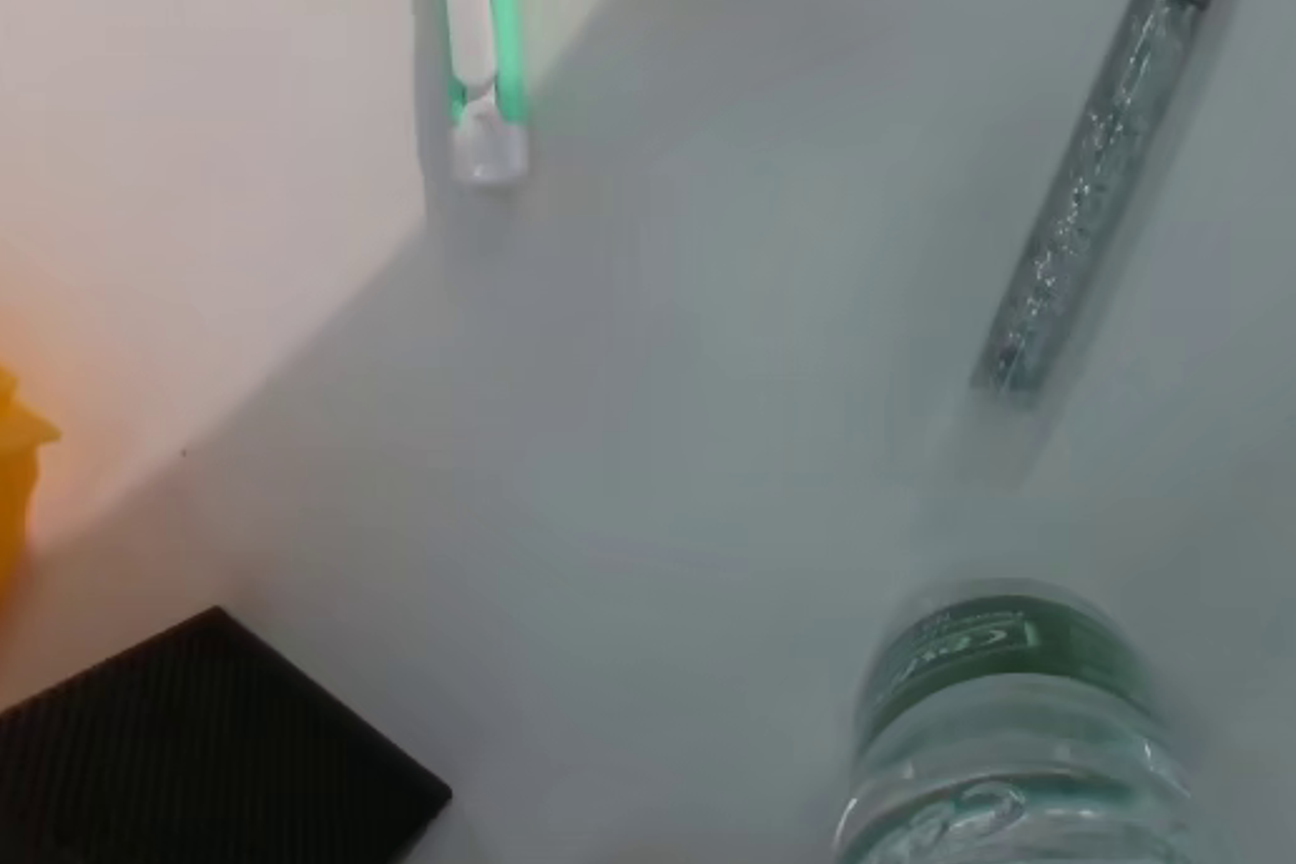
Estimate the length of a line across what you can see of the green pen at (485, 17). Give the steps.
Real size ≈ 1.5 cm
Edges: (444, 21), (519, 15)
Size in pixels = sqrt((519 - 444)^2 + (21 - 15)^2) = 75 px
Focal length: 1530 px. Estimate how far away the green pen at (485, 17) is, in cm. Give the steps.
Distance = focal length * real size / size in pixels = 1530 * 1.5 / 75 = 30.6 cm
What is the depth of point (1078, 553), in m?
0.319
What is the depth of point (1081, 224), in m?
0.299
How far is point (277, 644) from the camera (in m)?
0.356
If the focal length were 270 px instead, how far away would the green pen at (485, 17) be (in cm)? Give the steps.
Distance = focal length * real size / size in pixels = 270 * 1.5 / 75 = 5.4 cm
